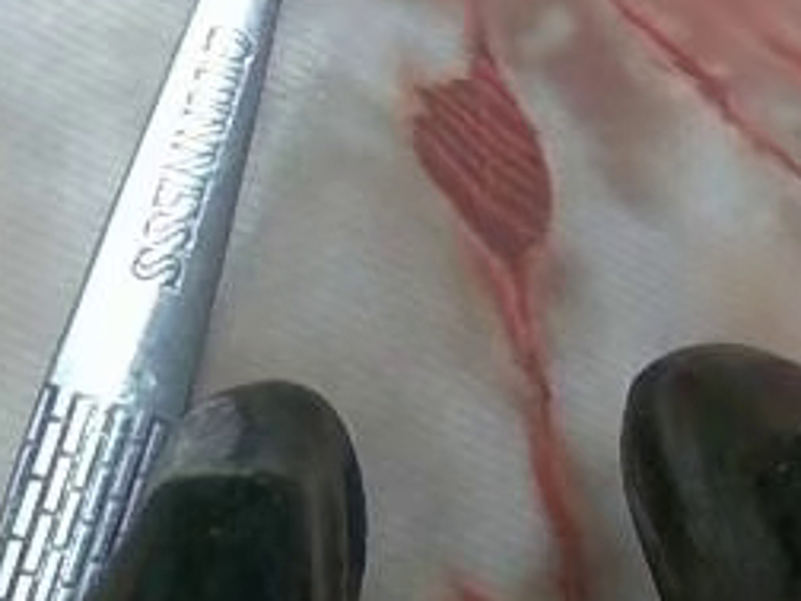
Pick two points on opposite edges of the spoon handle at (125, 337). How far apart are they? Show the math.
Physical size ≈ 1.1 cm
Edges: (71, 316), (196, 364)
Apparent size = sqrt((196 - 71)^2 + (364 - 316)^2) = 134 px
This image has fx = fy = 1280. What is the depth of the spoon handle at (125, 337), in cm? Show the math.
Distance from the camera = focal length * physical size / apparent size = 1280 * 1.1 / 134 = 10.5 cm
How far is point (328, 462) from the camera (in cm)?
10.2
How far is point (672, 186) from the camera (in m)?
0.13
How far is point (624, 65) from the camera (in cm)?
13.6
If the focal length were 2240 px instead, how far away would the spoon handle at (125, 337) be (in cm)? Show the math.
Distance from the camera = focal length * physical size / apparent size = 2240 * 1.1 / 134 = 18.4 cm
